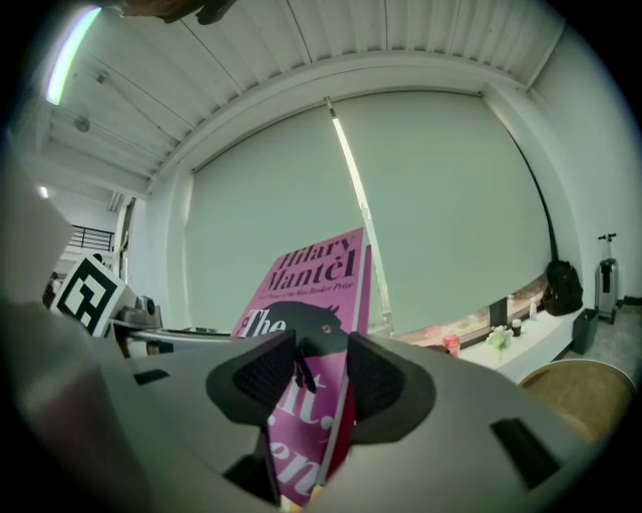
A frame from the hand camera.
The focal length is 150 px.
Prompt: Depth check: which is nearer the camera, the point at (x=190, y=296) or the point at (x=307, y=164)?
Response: the point at (x=307, y=164)

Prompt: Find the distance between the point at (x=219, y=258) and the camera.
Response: That's 41.9 inches.

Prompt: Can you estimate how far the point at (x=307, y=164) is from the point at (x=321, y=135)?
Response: They're about 11.3 inches apart.

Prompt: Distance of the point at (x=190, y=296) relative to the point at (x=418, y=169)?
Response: About 83.1 inches apart.

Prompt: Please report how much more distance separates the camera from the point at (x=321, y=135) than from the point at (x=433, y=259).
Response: Close to 9.2 inches.

